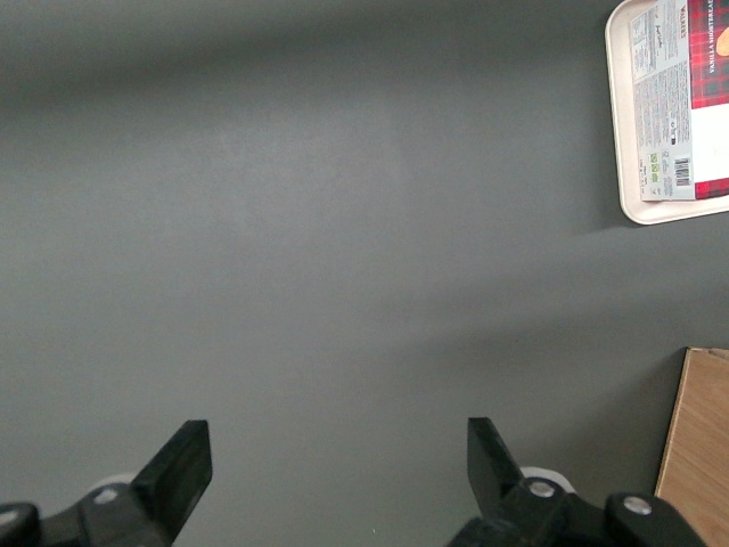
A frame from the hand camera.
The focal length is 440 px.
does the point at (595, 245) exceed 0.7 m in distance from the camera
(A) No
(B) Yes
(A)
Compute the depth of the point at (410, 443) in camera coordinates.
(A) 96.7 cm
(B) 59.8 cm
(B)
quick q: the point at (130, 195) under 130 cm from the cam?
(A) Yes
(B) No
(A)
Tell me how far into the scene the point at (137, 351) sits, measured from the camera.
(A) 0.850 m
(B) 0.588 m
(B)
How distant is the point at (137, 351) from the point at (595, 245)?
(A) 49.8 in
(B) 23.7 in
(B)
